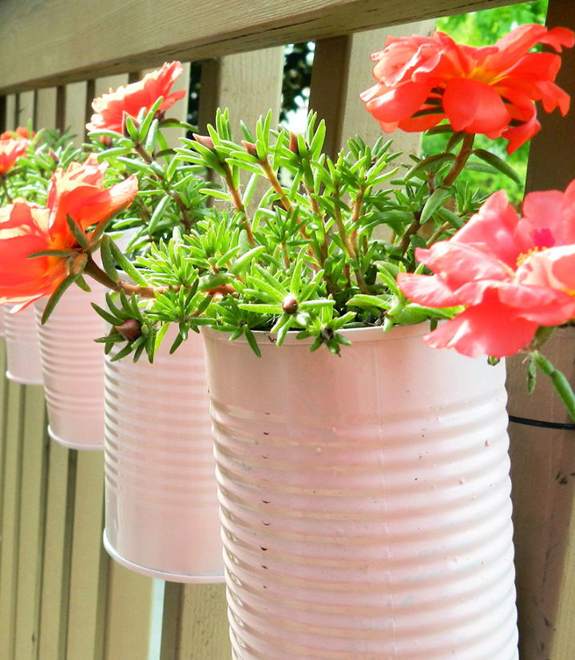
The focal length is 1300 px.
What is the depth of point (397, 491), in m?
0.40
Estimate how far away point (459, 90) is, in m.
0.38
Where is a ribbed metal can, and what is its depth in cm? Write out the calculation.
Position in the image: (161, 467)
Edge pixels: (168, 332), (168, 579)
Apparent size = 579 − 332 = 247 px
Physical size ≈ 9.8 cm
Distance from the camera = focal length × physical size ÷ apparent size = 1300 × 9.8 ÷ 247 = 51.6 cm
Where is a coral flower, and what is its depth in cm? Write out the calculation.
Position in the image: (136, 98)
Edge pixels: (86, 124), (183, 69)
Apparent size = √((183 − 86)² + (124 − 69)²) = 112 px
Physical size ≈ 4.4 cm
Distance from the camera = focal length × physical size ÷ apparent size = 1300 × 4.4 ÷ 112 = 51.1 cm
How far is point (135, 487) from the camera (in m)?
0.52
